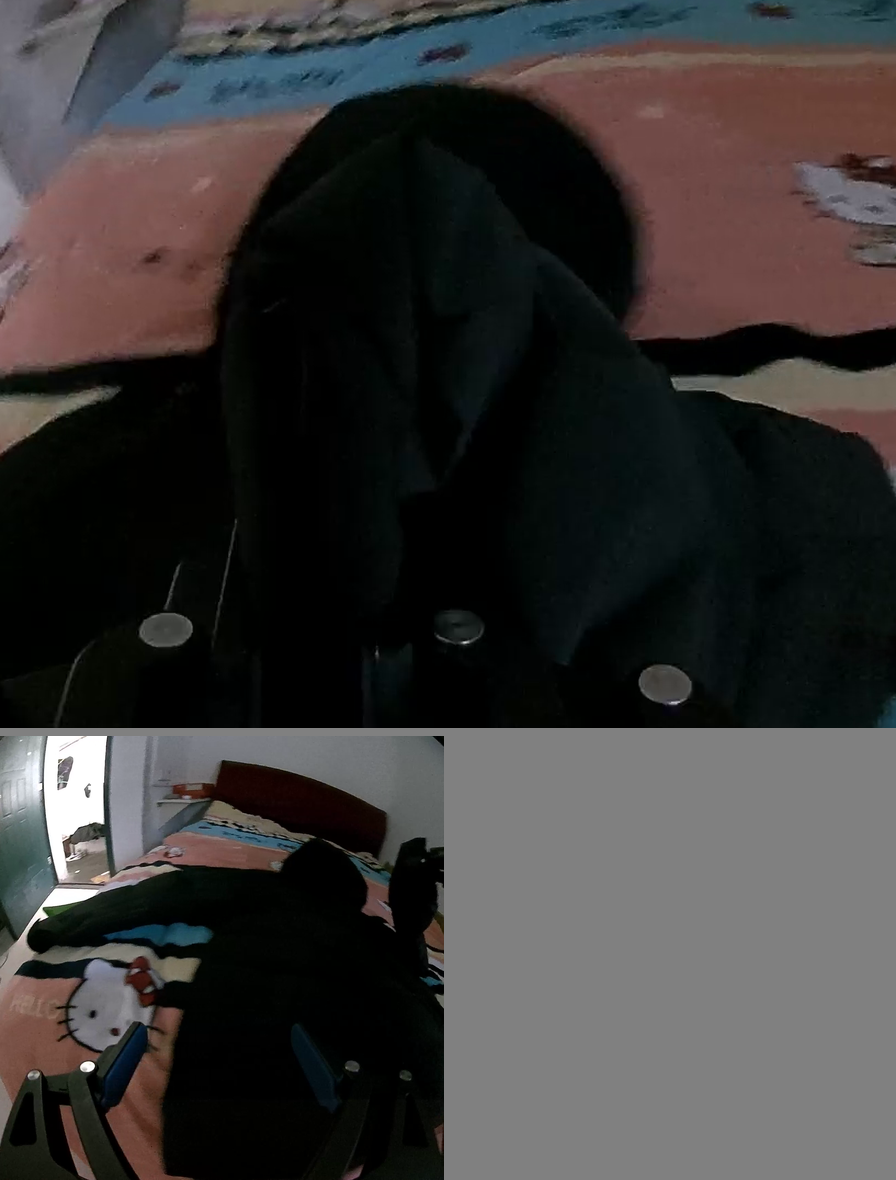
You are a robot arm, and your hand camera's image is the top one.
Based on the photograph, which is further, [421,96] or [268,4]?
[268,4]

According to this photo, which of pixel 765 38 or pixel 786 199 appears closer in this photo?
pixel 786 199

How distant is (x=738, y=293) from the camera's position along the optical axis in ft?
1.67

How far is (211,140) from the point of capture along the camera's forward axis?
84.8 cm

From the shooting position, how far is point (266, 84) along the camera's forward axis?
97.5cm

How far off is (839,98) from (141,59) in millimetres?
1390

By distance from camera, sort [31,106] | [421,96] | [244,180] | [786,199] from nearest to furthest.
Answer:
[421,96]
[786,199]
[244,180]
[31,106]

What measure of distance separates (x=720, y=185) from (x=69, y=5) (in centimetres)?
134.5

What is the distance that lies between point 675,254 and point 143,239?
21.49 inches

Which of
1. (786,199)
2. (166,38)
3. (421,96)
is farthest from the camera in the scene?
(166,38)

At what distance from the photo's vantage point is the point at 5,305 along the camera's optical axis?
0.62 meters

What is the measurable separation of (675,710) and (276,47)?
121.1 cm

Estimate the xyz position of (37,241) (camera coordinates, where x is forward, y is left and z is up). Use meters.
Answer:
(0.725, 0.510, 0.152)

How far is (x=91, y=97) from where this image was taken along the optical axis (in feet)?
4.14

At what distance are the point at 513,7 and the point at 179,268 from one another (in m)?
0.75

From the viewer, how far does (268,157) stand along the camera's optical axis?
0.78 meters

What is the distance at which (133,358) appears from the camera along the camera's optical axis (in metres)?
0.51

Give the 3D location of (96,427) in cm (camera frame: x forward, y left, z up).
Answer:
(39.8, 22.7, -4.5)

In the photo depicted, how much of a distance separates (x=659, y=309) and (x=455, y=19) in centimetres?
74.4

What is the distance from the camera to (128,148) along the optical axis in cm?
88.8

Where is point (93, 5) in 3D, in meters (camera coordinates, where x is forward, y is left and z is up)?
(1.065, 0.674, 0.716)

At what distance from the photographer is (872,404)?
0.40m

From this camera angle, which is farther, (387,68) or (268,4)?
(268,4)
